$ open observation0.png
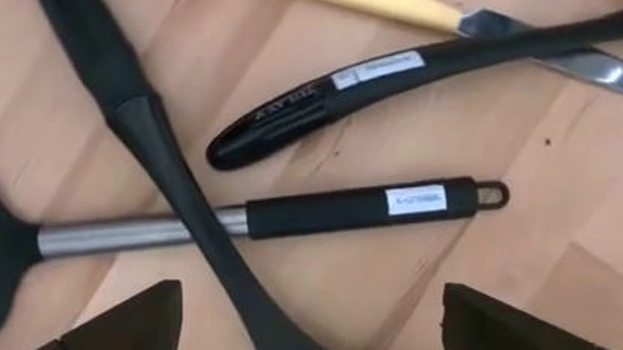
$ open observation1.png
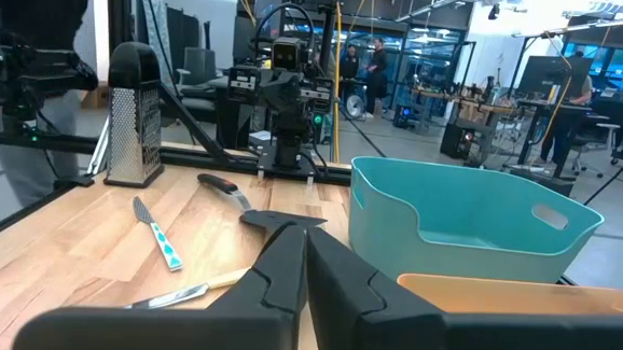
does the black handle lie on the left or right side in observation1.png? Left.
